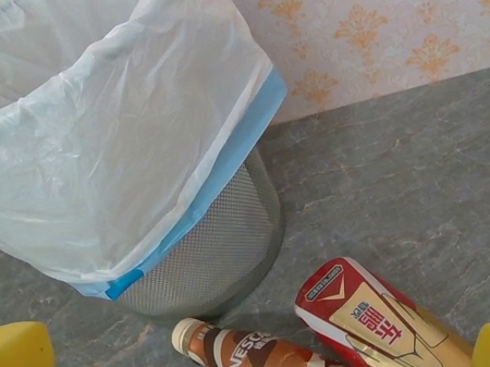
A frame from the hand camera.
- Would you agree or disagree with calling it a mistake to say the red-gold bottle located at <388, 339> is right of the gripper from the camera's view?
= disagree
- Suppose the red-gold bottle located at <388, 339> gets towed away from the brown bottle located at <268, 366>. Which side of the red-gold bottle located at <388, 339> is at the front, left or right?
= right
